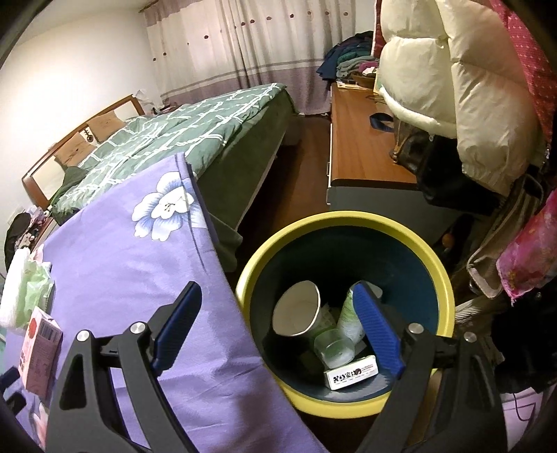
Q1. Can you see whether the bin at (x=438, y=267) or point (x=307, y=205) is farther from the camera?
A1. point (x=307, y=205)

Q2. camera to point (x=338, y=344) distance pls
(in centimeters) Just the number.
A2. 28.1

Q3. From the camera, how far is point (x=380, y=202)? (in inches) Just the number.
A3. 21.1

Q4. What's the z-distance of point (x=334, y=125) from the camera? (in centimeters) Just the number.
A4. 81.2

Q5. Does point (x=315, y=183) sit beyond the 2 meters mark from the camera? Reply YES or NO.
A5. NO

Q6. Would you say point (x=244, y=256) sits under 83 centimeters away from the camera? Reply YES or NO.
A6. NO

